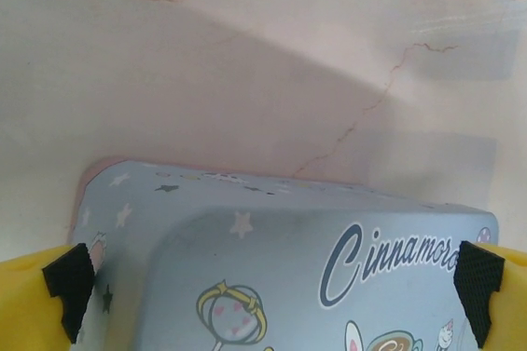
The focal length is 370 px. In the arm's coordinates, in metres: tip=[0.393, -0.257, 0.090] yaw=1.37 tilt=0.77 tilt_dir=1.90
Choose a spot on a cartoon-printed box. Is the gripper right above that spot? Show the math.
Cartoon-printed box: at (214, 262)
Where the gripper would land: (271, 263)
Error right in the image ≈ -0.021 m
Error up in the image ≈ 0.009 m
Image right, in the arm's axes = (cos(yaw), sin(yaw)) = (cos(1.37), sin(1.37)) = (0.199, 0.980)
Image up, in the arm's axes = (-sin(yaw), cos(yaw)) = (-0.980, 0.199)
Move = error right · image right + error up · image up = -0.021 · (0.199, 0.980) + 0.009 · (-0.980, 0.199) = (-0.013, -0.019) m
New position = tip + move = (0.393, -0.257) + (-0.013, -0.019) = (0.380, -0.276) m
Length of the move = √((-0.013)² + (-0.019)²) = 0.023 m
Lined up (within 0.02 m)? 0.023 ≥ 0.02, so no
